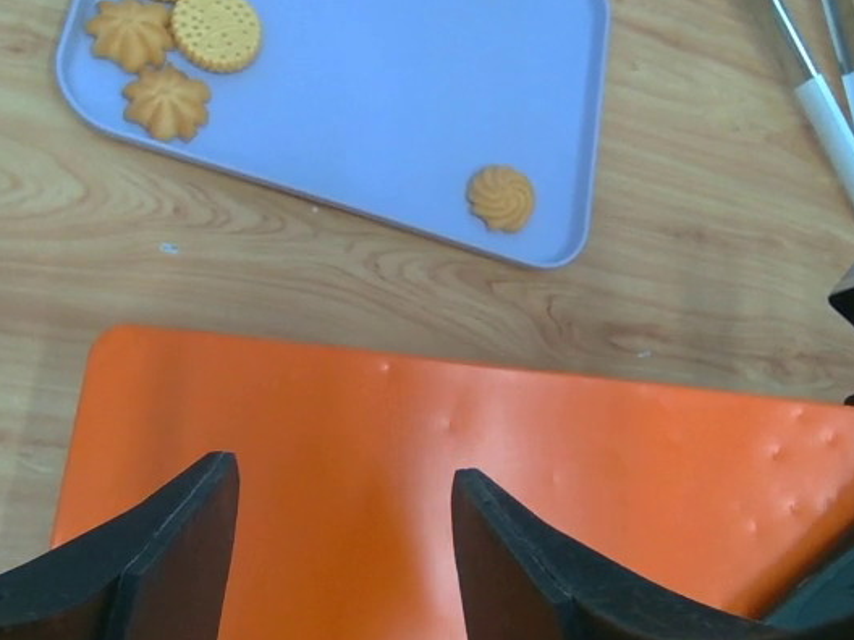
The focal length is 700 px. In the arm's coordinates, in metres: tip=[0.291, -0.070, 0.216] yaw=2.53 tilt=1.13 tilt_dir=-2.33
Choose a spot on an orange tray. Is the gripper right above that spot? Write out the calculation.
Orange tray: at (739, 496)
Spot straight below the gripper: (220, 520)
Offset right in the image: about 0.160 m
Offset up in the image: about 0.006 m
Image right, in the arm's axes = (cos(yaw), sin(yaw)) = (cos(2.53), sin(2.53)) = (-0.819, 0.574)
Image up, in the arm's axes = (-sin(yaw), cos(yaw)) = (-0.574, -0.819)
Move = offset right * image right + offset up * image up = 0.160 * (-0.819, 0.574) + 0.006 * (-0.574, -0.819) = (-0.134, 0.087) m
Target = tip + move = (0.291, -0.070) + (-0.134, 0.087) = (0.157, 0.017) m
Distance to move = sqrt((-0.134)^2 + 0.087^2) = 0.160 m
Lined up (within 0.02 m)? 0.160 >= 0.02, so no
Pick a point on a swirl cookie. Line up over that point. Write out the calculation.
Swirl cookie: at (502, 188)
Spot straight below the gripper: (220, 520)
Offset right in the image: about 0.152 m
Offset up in the image: about 0.197 m
Image right, in the arm's axes = (cos(yaw), sin(yaw)) = (cos(2.53), sin(2.53)) = (-0.819, 0.574)
Image up, in the arm's axes = (-sin(yaw), cos(yaw)) = (-0.574, -0.819)
Move = offset right * image right + offset up * image up = 0.152 * (-0.819, 0.574) + 0.197 * (-0.574, -0.819) = (-0.238, -0.074) m
Target = tip + move = (0.291, -0.070) + (-0.238, -0.074) = (0.053, -0.144) m
Distance to move = sqrt((-0.238)^2 + (-0.074)^2) = 0.249 m
Lined up before moving (within 0.02 m)? 0.249 >= 0.02, so no
